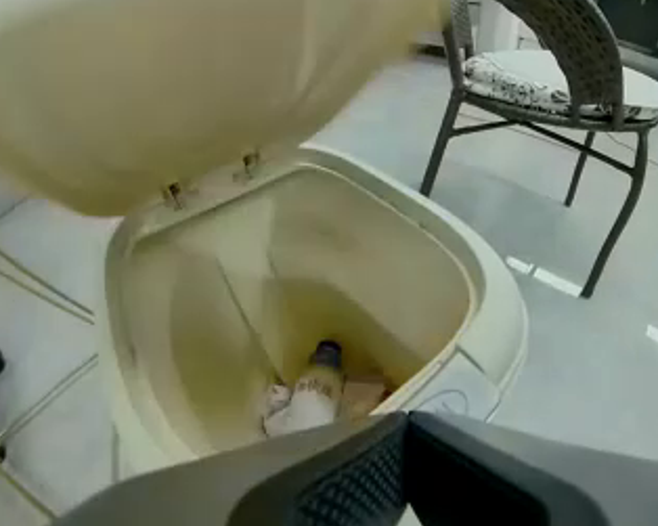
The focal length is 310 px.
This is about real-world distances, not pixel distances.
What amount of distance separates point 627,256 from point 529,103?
1.951ft

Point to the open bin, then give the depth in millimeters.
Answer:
(470, 330), 125 millimeters

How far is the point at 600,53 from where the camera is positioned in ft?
0.811

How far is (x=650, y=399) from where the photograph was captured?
36.7 cm

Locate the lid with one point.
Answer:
(187, 47)

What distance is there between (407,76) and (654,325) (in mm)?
2093

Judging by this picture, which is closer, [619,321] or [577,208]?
[619,321]

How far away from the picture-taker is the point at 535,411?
1.413ft

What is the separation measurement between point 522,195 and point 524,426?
0.717 m

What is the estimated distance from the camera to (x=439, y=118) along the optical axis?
1.344 metres

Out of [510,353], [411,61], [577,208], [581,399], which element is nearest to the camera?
[510,353]

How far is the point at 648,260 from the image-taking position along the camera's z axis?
22.80 inches

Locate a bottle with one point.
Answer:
[317, 374]

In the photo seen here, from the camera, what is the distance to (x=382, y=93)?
5.537ft

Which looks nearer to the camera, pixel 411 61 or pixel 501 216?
pixel 501 216

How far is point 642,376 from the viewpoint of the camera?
40.1cm

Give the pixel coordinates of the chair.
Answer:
(554, 47)

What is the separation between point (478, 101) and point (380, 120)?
99.2 centimetres

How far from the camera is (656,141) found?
1.093 meters

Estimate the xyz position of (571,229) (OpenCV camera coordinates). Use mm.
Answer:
(672, -97, 713)

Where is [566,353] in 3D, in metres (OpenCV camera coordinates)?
(0.450, 0.182, 0.483)
